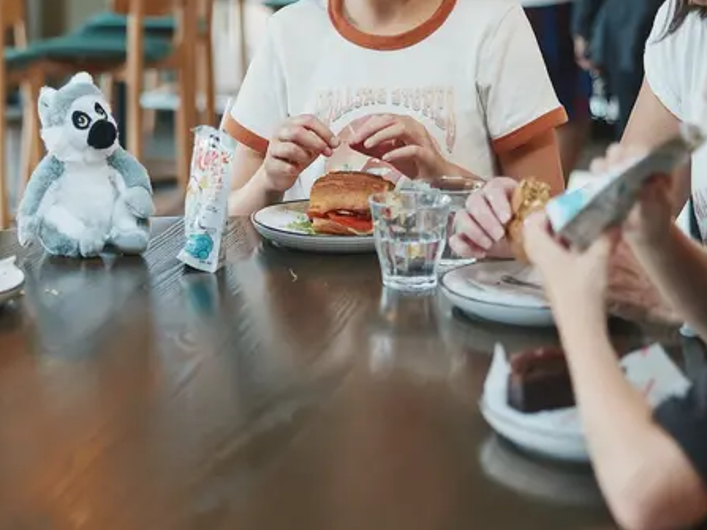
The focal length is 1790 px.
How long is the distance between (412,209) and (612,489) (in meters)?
0.77

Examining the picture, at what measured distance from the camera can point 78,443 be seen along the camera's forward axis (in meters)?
1.50

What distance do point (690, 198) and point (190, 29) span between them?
4021mm

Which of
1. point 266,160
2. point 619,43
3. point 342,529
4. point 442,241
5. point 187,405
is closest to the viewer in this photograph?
point 342,529

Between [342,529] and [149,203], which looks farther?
[149,203]

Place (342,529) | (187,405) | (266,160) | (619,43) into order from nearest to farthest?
(342,529)
(187,405)
(266,160)
(619,43)

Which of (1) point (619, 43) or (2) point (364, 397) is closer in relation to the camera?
(2) point (364, 397)

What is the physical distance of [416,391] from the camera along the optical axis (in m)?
1.67

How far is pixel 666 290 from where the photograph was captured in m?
1.69

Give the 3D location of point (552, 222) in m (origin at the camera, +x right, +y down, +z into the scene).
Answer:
(0.16, -0.04, 1.47)

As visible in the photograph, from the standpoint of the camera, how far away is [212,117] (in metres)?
7.12

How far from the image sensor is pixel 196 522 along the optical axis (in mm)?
1306

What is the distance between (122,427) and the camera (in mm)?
1545

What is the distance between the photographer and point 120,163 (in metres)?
2.19

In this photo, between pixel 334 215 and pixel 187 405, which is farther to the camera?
pixel 334 215

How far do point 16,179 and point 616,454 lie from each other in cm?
576

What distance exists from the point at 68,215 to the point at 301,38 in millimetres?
751

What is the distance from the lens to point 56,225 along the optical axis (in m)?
2.18

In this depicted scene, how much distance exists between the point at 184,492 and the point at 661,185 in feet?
1.75

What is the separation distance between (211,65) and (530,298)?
512cm

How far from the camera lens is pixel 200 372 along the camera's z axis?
173cm

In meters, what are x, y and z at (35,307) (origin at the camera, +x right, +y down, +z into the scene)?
(-0.35, 0.05, 1.96)

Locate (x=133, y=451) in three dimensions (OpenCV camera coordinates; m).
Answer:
(-0.18, 0.15, 1.48)
